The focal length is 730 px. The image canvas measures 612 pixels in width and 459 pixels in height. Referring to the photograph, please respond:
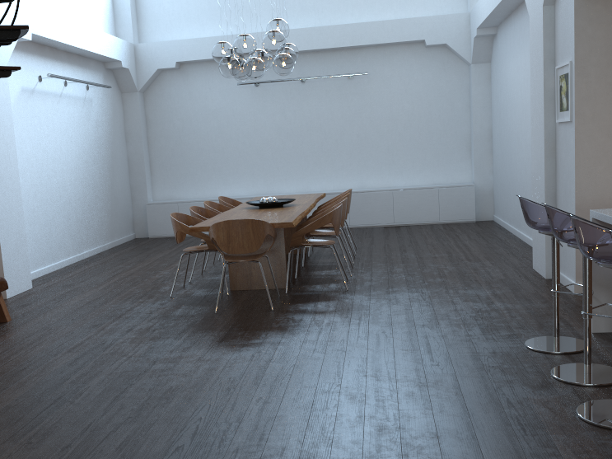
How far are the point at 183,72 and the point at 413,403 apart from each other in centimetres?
993

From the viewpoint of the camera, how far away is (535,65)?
23.9 feet

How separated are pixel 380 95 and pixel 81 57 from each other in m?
4.91

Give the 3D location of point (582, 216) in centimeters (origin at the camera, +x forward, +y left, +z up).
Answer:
(642, -237, 11)

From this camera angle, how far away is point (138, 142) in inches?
501

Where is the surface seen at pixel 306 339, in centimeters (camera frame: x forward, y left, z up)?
(544, -1, -82)

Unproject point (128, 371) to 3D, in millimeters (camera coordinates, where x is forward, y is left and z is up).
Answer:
(4856, 1204, -959)

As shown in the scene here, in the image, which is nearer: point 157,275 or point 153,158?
point 157,275

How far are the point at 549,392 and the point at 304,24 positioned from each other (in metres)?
9.61

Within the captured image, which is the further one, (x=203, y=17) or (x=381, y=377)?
(x=203, y=17)

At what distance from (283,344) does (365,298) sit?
1592 mm

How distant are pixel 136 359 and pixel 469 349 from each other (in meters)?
2.31

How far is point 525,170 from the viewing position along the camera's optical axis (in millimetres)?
9556

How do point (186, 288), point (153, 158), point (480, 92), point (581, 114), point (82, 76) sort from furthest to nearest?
point (153, 158), point (480, 92), point (82, 76), point (186, 288), point (581, 114)

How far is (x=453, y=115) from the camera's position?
12456 mm

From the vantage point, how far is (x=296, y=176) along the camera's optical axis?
12825 mm

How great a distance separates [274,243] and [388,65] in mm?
6068

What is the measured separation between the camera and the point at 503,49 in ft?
35.4

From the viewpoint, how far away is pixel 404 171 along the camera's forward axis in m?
12.6

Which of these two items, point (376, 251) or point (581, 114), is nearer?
point (581, 114)

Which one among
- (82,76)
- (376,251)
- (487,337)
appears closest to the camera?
(487,337)

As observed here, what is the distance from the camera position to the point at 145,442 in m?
3.62

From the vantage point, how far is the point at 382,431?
3.62m
